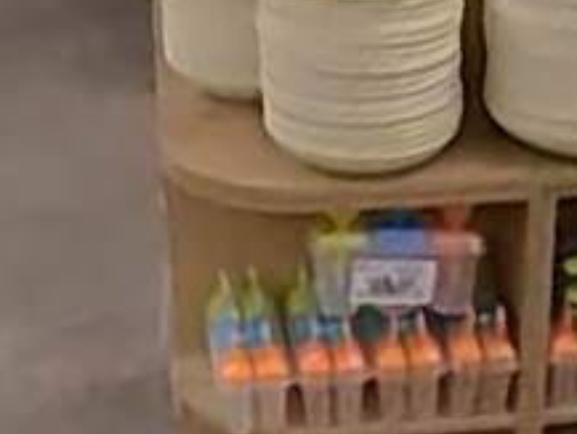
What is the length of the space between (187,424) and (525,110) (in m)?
0.863

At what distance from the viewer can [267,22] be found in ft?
6.198

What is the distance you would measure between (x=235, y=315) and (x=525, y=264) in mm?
360

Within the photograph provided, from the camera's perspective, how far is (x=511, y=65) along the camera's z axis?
177.0cm

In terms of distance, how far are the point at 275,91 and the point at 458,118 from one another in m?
0.221

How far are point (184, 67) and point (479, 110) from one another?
0.402 m

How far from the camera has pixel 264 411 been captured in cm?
200.1

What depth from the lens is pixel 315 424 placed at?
2.003 meters

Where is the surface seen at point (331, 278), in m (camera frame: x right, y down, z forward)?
(0.050, 0.072, 1.919)

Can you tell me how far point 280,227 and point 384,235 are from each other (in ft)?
0.404

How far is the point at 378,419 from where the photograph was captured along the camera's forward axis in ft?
6.588

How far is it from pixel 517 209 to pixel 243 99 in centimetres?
35.9

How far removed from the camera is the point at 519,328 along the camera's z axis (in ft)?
6.446

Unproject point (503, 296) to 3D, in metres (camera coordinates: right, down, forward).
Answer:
(0.257, 0.095, 1.939)

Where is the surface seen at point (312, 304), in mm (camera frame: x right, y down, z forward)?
(29, 105, 1953)

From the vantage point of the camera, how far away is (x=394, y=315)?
1.914 m

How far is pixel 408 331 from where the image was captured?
75.33 inches

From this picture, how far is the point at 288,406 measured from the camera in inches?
77.43
